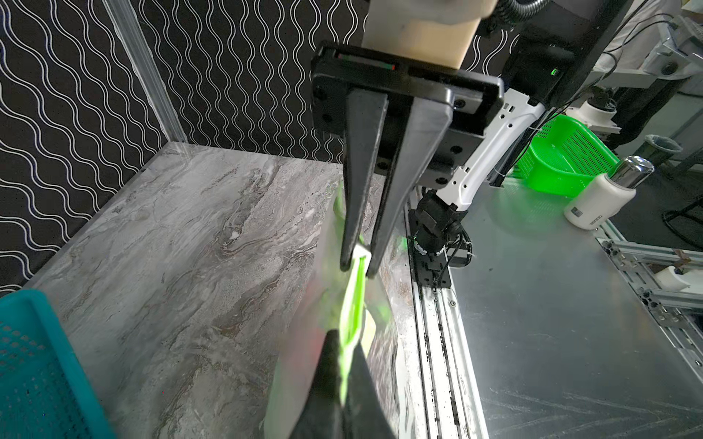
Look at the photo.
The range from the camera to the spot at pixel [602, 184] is 59.6 cm.
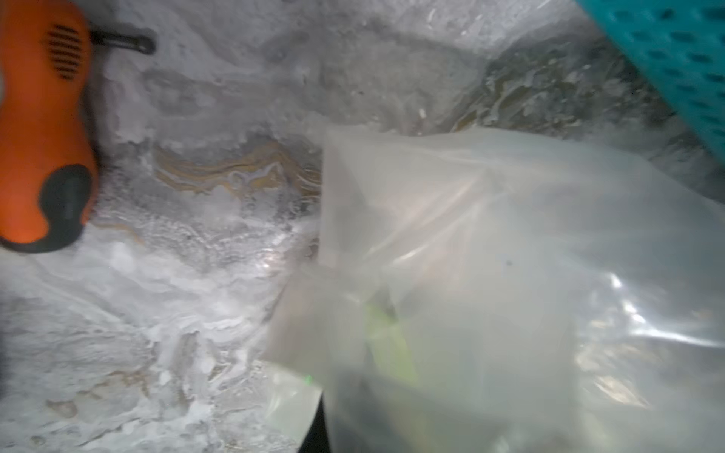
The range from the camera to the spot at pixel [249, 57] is 9.7 cm.
